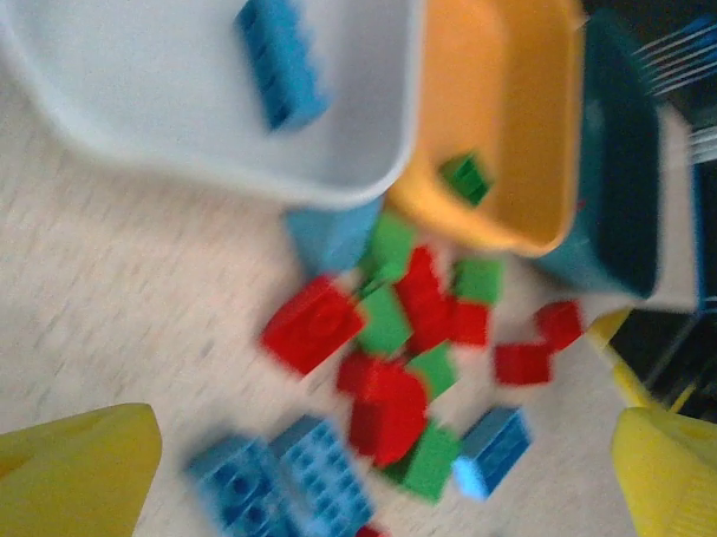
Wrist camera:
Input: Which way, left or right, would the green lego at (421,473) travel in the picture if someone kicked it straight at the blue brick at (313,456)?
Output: left
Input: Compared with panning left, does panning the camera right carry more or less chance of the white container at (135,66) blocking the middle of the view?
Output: less
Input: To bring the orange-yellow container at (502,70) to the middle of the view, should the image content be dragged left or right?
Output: left
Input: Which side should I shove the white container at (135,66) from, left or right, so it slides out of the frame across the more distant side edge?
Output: left
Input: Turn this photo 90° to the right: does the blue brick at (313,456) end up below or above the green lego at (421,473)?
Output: above
